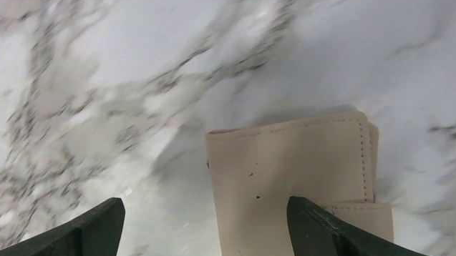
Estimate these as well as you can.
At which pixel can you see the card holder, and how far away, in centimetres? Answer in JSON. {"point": [272, 206], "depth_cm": 15.2}
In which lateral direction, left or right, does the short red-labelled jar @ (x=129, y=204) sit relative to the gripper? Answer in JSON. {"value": null}
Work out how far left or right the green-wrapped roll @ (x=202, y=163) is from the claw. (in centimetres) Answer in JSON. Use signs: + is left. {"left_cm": null}
